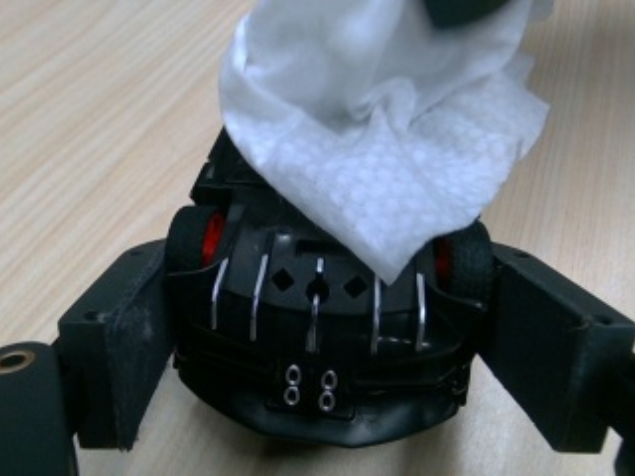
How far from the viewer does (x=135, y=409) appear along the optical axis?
72 mm

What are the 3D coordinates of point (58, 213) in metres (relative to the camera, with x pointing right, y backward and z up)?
(-0.092, -0.145, 0.009)

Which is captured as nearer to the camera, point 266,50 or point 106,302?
point 106,302

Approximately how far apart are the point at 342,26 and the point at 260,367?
0.222 feet

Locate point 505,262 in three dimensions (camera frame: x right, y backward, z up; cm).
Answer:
(3.5, -8.3, -0.5)

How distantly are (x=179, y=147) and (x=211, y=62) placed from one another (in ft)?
0.186

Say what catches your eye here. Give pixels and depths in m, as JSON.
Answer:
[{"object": "white textured paper wipe", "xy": [389, 149], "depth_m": 0.087}]

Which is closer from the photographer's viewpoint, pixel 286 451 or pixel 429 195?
pixel 429 195

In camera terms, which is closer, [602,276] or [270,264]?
[270,264]

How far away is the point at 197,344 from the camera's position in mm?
83

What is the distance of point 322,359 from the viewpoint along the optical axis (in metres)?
0.075

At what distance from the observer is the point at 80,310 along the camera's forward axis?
64 millimetres

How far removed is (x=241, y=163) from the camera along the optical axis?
0.301 feet

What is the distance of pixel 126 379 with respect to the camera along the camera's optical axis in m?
0.067

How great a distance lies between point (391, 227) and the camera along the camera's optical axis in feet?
0.248

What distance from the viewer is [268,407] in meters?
0.079

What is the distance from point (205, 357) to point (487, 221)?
106 mm
